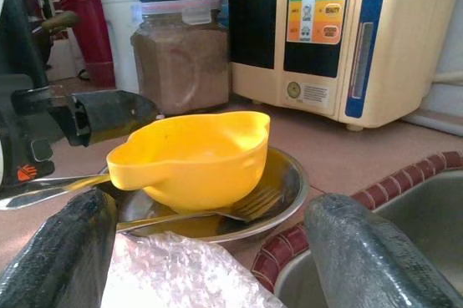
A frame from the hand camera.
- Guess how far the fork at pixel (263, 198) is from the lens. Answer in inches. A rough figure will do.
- Roughly 10in.
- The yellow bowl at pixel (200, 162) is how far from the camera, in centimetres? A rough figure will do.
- Roughly 21cm.
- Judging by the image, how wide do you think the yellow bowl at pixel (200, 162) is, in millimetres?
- Roughly 108mm.
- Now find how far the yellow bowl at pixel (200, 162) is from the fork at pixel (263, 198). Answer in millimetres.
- Roughly 71mm.
